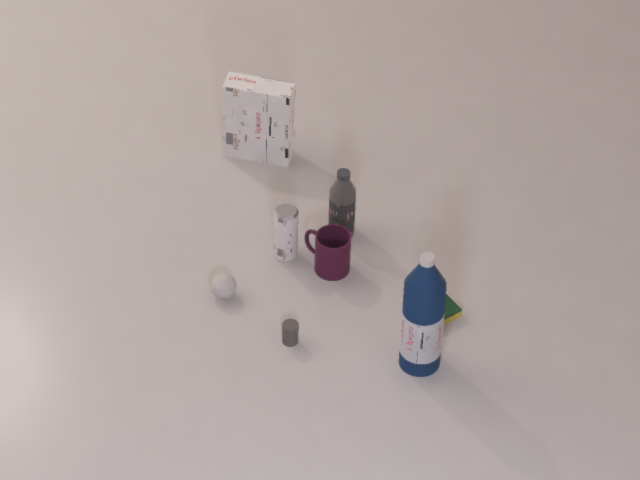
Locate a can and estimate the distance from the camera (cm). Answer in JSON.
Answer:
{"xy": [286, 232], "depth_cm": 533.9}

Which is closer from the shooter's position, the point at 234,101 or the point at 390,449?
the point at 390,449

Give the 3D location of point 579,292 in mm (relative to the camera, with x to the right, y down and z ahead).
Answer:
(568, 115, 5360)

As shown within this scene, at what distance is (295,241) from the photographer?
17.626 ft

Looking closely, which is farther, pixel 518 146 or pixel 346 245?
pixel 518 146

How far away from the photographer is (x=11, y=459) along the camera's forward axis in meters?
4.97

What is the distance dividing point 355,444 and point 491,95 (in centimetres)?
116.3

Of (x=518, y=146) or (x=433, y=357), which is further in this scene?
(x=518, y=146)

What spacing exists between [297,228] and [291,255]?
71 millimetres

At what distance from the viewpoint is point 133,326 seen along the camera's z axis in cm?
525.0

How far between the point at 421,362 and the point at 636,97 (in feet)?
3.52

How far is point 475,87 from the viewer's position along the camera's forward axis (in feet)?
19.20

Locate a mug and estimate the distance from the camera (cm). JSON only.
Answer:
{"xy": [331, 251], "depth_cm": 530.2}

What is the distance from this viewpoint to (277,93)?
549.6 centimetres

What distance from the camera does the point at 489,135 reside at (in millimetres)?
5729

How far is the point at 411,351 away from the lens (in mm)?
5117

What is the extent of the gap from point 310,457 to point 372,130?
1.03 metres

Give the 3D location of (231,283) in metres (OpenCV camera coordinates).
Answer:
(-0.191, 0.094, 5.284)

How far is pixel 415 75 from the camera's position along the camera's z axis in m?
5.88
